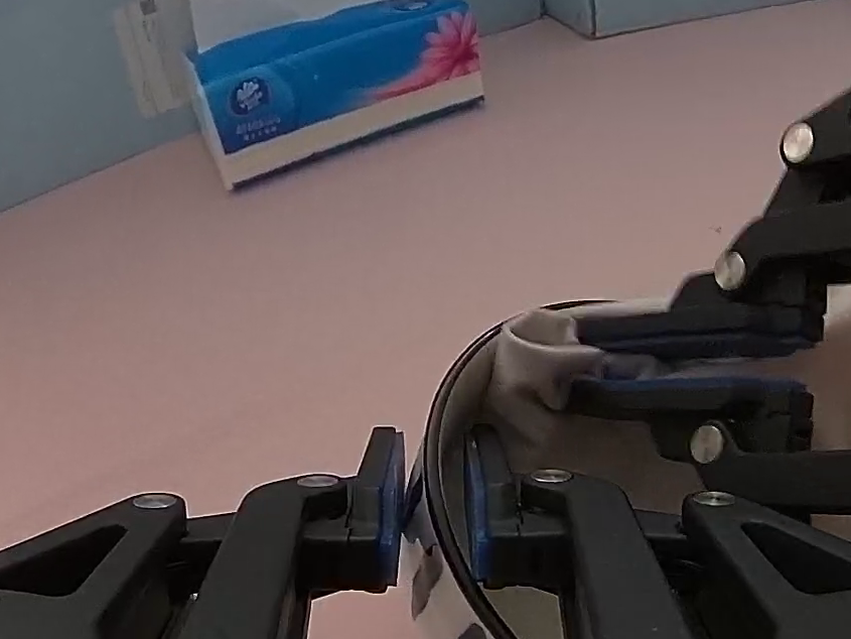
width check, the blue tissue box at column 292, row 93 vs 5 centimetres: is it wider
yes

What's the distance to the blue tissue box at column 292, row 93 from the camera position?
~37.1 centimetres

